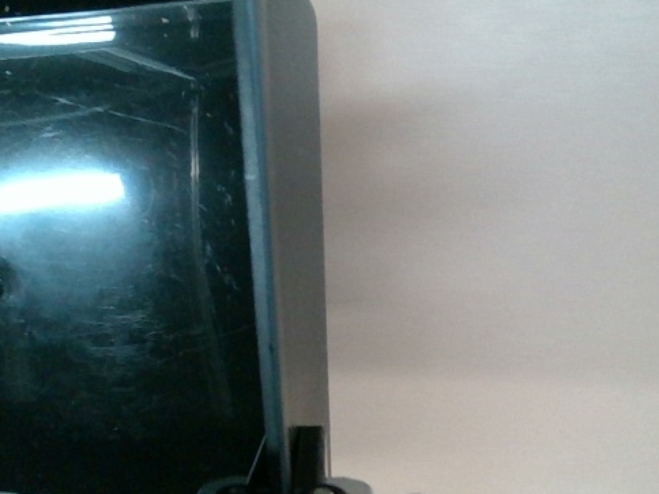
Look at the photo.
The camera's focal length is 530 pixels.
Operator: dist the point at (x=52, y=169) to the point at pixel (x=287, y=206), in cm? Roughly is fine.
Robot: Approx. 14 centimetres.
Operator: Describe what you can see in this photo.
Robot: A dark, glossy object with a grey raised edge fills the left side, and its scratched surface reflects bright lights. The right side is a plain, pale surface with soft shadows. Part of a dark gripper shows at the bottom edge.
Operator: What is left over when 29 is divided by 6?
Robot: The remainder is 5, because 6 times 4 is 24 and 29 minus 24 is 5.
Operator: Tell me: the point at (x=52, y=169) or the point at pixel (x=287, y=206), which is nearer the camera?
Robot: The point at pixel (x=287, y=206).
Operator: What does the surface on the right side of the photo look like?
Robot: It is a plain, pale surface with a slightly beige or pinkish tint and soft shadows.
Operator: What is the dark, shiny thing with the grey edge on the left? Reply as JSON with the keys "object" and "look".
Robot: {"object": "unclear, possibly a bin or tray", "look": "black, glossy and scratched, with a grey edge"}
